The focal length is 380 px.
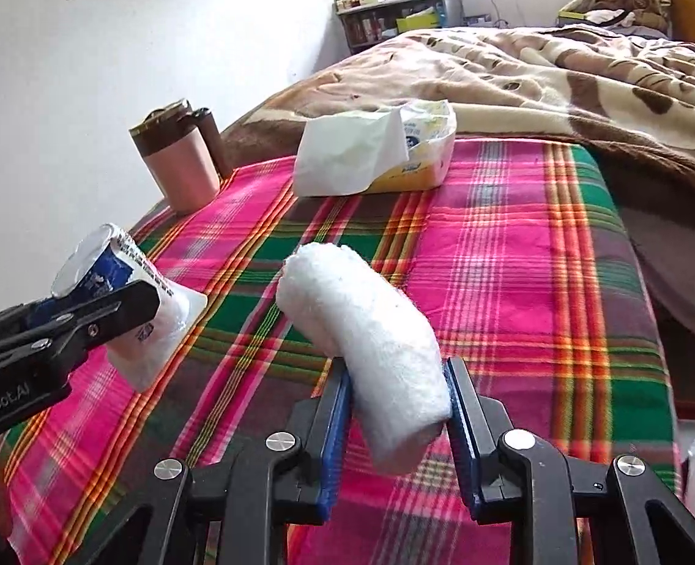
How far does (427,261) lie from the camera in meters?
0.253

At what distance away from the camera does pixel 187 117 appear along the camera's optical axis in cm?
39.0

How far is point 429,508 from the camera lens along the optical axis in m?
0.140

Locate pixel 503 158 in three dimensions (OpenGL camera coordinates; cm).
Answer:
(14.9, 12.0, -32.9)

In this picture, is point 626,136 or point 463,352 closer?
point 463,352

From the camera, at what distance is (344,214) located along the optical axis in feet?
1.087

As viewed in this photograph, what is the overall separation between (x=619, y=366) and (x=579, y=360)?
0.023 metres

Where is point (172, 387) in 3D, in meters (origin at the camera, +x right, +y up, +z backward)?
(-0.126, -0.074, -0.241)

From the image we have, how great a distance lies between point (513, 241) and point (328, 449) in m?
0.213

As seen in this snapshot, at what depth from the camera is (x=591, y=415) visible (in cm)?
14.1

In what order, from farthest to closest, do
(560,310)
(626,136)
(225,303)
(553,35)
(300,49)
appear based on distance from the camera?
1. (300,49)
2. (553,35)
3. (626,136)
4. (225,303)
5. (560,310)

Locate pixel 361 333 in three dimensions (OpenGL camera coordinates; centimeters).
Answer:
(0.4, -1.5, -11.2)

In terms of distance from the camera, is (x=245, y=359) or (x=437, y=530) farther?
(x=245, y=359)

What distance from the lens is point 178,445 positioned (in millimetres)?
203

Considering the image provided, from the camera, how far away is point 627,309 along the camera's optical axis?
17.4 centimetres

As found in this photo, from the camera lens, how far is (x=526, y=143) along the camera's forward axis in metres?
0.334

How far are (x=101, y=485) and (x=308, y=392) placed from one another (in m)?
0.171

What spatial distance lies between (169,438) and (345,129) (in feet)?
0.959

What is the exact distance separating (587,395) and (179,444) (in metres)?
0.232

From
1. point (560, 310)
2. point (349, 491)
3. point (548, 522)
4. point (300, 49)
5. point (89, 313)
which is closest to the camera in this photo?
point (548, 522)

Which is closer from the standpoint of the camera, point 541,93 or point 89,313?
point 89,313

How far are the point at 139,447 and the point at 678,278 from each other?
555 millimetres

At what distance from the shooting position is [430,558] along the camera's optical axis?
0.123 metres
